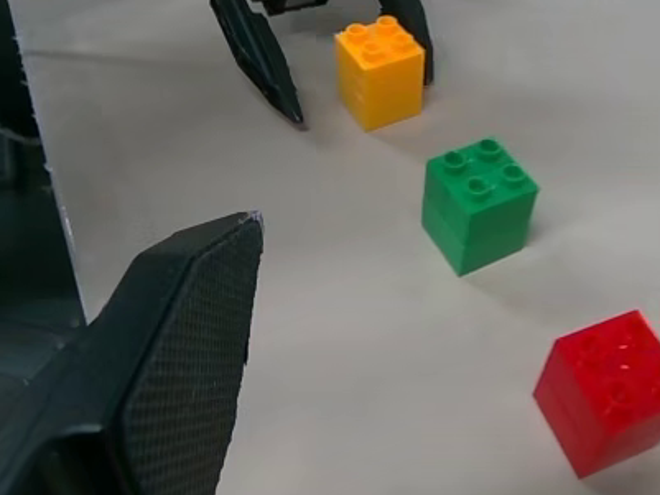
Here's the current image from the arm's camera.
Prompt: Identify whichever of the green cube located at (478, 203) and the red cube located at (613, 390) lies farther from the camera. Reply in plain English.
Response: Between the green cube located at (478, 203) and the red cube located at (613, 390), the greater distance from the camera belongs to the green cube.

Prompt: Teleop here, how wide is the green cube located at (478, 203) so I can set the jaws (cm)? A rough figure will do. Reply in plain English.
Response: From the image, the width of the green cube located at (478, 203) is estimated at 5 centimeters.

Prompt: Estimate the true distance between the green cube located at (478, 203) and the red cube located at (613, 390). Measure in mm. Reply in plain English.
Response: The estimated distance from the red cube located at (613, 390) to the green cube located at (478, 203) is 77 millimeters.

